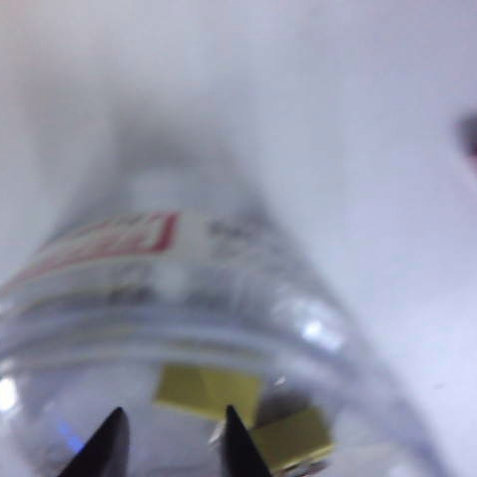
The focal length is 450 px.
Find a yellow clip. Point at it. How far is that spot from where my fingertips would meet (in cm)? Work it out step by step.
Where the fingertips would meet: pixel (179, 413), depth ≈ 9.6 cm
Yellow clip: pixel (197, 390), depth ≈ 11.7 cm
Forward = object depth − fingertip depth = 11.7 − 9.6 = 2.1 cm
Right of the fingertips ≈ 0.3 cm
Down from the fingertips ≈ 0.2 cm
Distance = √(forward² + right² + down²) = √(2.1² + 0.3² + 0.2²) = 2.1 cm
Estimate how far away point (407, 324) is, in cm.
12.6
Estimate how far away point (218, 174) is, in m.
0.112
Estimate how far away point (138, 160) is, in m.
0.110
